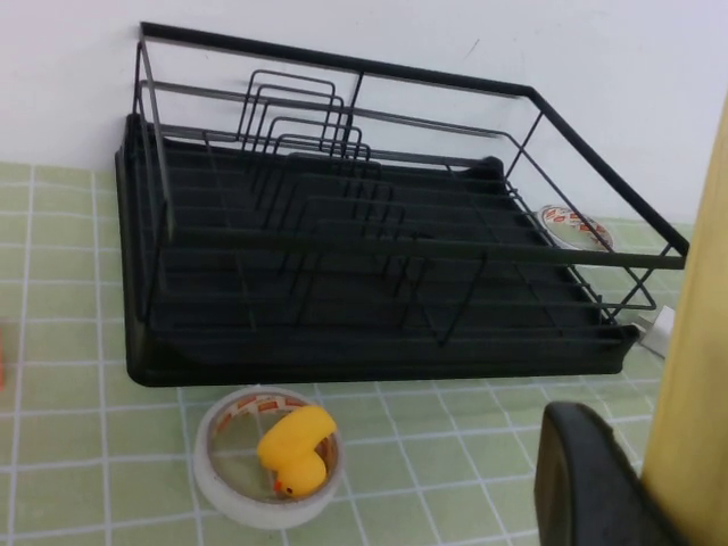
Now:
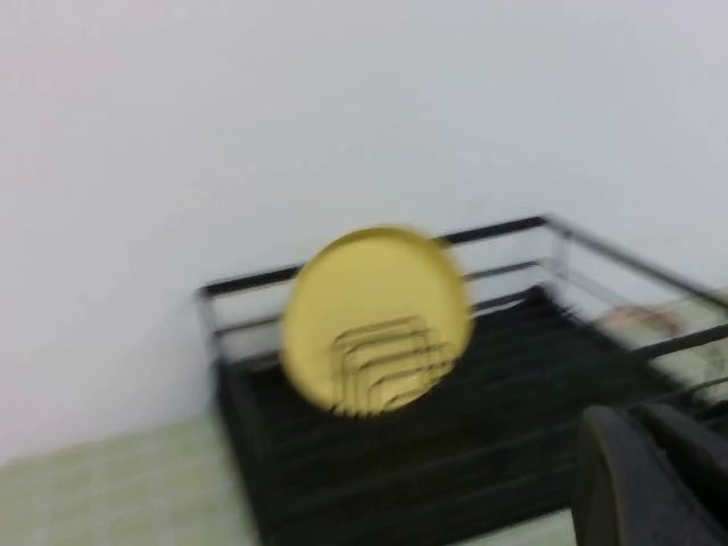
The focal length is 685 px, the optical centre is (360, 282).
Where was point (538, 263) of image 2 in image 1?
[504, 135]
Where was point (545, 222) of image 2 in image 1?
[530, 95]
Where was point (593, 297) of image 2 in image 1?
[541, 188]
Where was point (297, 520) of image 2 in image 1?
[181, 310]
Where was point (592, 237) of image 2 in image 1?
[566, 126]
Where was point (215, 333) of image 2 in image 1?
[140, 82]
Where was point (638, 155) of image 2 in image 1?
[647, 57]
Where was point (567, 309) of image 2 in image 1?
[516, 191]
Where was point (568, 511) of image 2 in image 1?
[451, 381]
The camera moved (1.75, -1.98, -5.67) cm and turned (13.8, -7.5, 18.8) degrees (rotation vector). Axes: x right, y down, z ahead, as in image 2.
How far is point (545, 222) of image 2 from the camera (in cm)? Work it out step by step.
Match in image 1: (530, 95)
Lens distortion: small
With the camera's turn undone = (530, 95) rotated by (-13.8, 7.5, -18.8) degrees = (574, 200)
Parallax in x = 574 - 545 = 29 px
Pixels from centre = 574 - 360 = 214 px
Depth = (focal length × move right - pixels from centre × move ahead) / parallax = (685 × 1.75 - 214 × (-5.67)) / 29 = (1198.75 - (-1213.38)) / 29 = 2412.13 / 29 = 83.2 cm
